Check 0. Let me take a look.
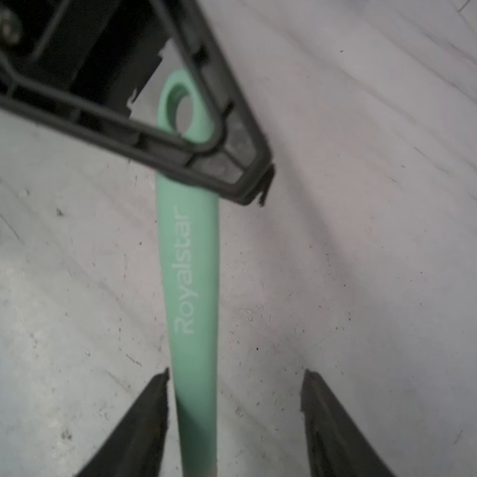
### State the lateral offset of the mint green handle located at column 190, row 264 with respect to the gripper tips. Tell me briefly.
Best guess: 0.013 meters to the left.

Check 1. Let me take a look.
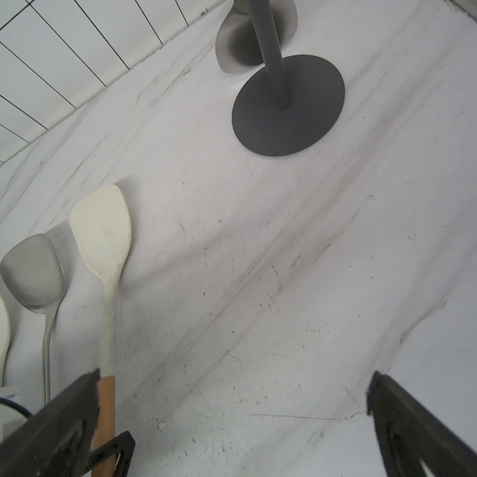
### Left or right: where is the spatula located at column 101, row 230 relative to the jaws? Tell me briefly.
Should be left.

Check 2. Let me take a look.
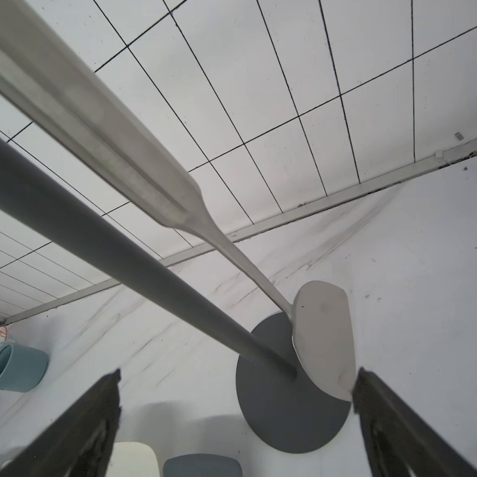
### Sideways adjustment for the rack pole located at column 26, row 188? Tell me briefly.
0.072 meters to the left, approximately.

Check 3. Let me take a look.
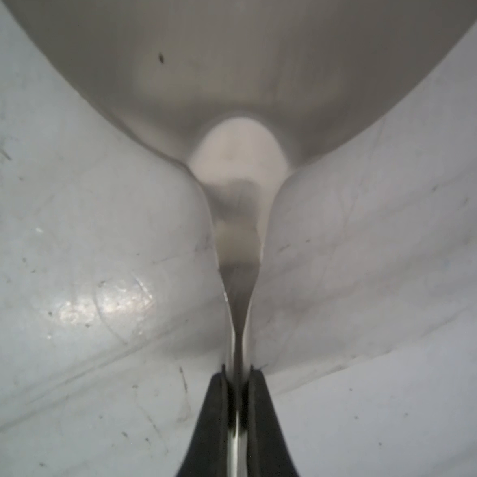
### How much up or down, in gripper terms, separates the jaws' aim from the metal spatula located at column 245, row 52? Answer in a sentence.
You need 0.095 meters up.

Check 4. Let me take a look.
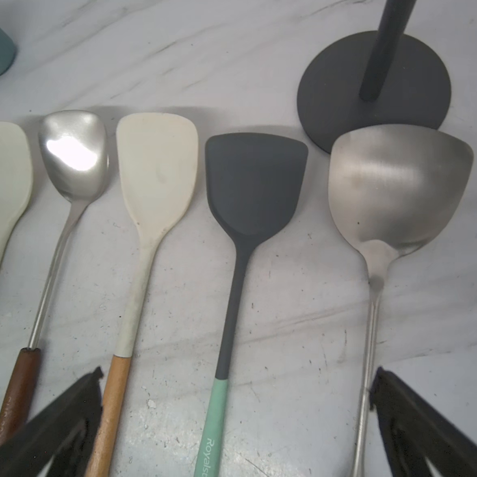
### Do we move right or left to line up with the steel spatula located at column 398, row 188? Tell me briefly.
Should be right.

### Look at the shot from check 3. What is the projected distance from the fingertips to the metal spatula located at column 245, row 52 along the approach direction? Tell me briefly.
Close to 0.014 meters.

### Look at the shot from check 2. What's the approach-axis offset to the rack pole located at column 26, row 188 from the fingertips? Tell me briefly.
About 0.026 meters along the axis.

